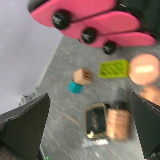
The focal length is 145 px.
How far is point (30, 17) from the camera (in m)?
0.515
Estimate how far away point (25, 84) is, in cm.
63.4
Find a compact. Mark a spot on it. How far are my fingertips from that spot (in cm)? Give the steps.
Where the fingertips would meet: pixel (89, 96), depth ≈ 15.0 cm
Compact: pixel (96, 120), depth ≈ 29.4 cm
Forward = object depth − fingertip depth = 29.4 − 15.0 = 14.4 cm
Right of the fingertips ≈ 1.2 cm
Down from the fingertips ≈ 6.4 cm
Straight-line distance = √(forward² + right² + down²) = √(14.4² + 1.2² + 6.4²) = 15.8 cm
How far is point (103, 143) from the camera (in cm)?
28.6
